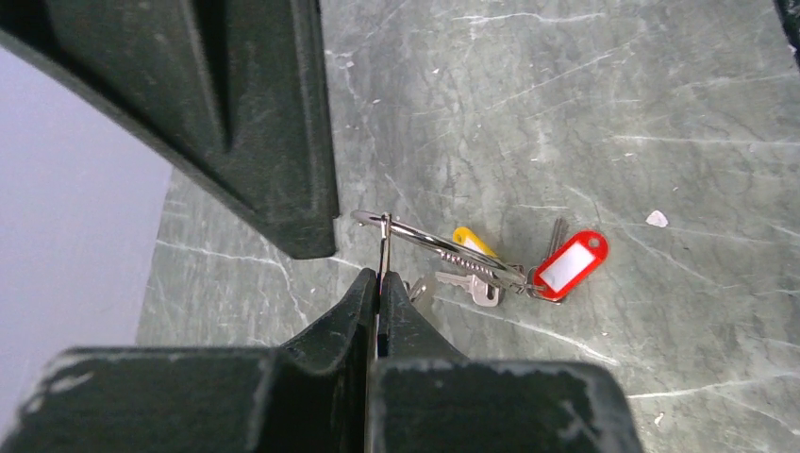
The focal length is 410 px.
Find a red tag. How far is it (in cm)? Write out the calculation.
Location: (581, 254)
Endpoints: (538, 293), (602, 236)
Apparent size = √((602 - 538)² + (293 - 236)²) = 86 px
Real size ≈ 4.9 cm
Depth = focal length · real size / apparent size = 410 · 4.9 / 86 = 23.4 cm
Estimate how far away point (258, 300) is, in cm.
41.6
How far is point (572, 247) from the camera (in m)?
0.235
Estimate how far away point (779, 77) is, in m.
0.206
